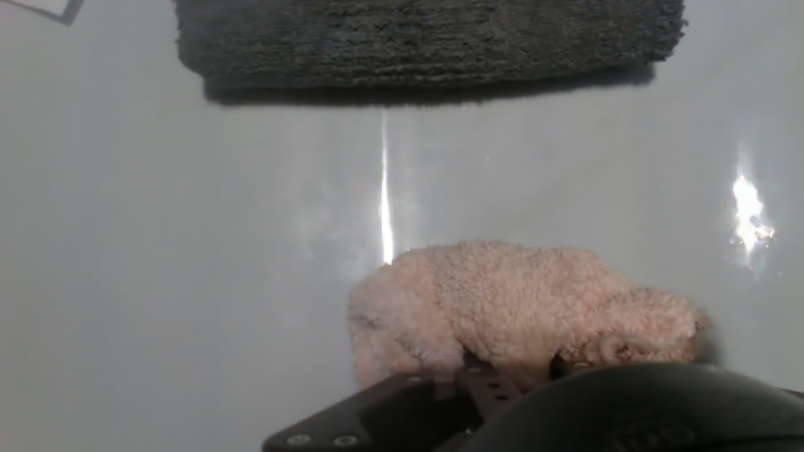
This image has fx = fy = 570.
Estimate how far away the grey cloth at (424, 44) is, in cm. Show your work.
Real span ≈ 18.7 cm
Edges: (179, 44), (676, 44)
Span in the image = 676 - 179 = 497 px
Distance = focal length × real span / span in the image = 570 × 18.7 / 497 = 21.4 cm
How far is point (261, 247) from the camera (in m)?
0.233
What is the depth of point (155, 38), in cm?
24.3
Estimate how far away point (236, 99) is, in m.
0.240
